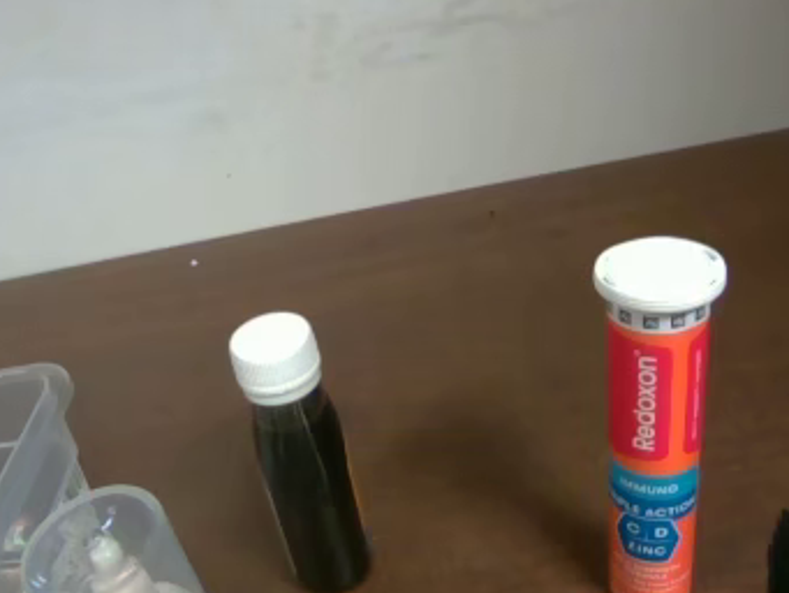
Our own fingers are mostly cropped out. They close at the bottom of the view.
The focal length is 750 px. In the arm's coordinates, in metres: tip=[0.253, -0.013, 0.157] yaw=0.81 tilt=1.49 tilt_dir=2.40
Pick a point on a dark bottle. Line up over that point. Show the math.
Dark bottle: at (274, 343)
Going straight down, the gripper lands: below the image
Offset right in the image: about -0.037 m
Offset up in the image: about 0.149 m
Image right, in the arm's axes = (cos(yaw), sin(yaw)) = (cos(0.81), sin(0.81)) = (0.689, 0.724)
Image up, in the arm's axes = (-sin(yaw), cos(yaw)) = (-0.724, 0.689)
Move = offset right * image right + offset up * image up = -0.037 * (0.689, 0.724) + 0.149 * (-0.724, 0.689) = (-0.133, 0.076) m
Goal = tip + move = (0.253, -0.013) + (-0.133, 0.076) = (0.120, 0.063) m
Distance to move = sqrt((-0.133)^2 + 0.076^2) = 0.153 m
Lined up before moving (within 0.02 m)? 0.153 >= 0.02, so no
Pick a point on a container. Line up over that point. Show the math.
Container: at (660, 274)
Going straight down, the gripper lands: below the image
Offset right in the image: about 0.079 m
Offset up in the image: about 0.115 m
Image right, in the arm's axes = (cos(yaw), sin(yaw)) = (cos(0.81), sin(0.81)) = (0.689, 0.724)
Image up, in the arm's axes = (-sin(yaw), cos(yaw)) = (-0.724, 0.689)
Move = offset right * image right + offset up * image up = 0.079 * (0.689, 0.724) + 0.115 * (-0.724, 0.689) = (-0.029, 0.136) m
Goal = tip + move = (0.253, -0.013) + (-0.029, 0.136) = (0.224, 0.123) m
Distance to move = sqrt((-0.029)^2 + 0.136^2) = 0.139 m
Lined up before moving (within 0.02 m)? 0.139 >= 0.02, so no
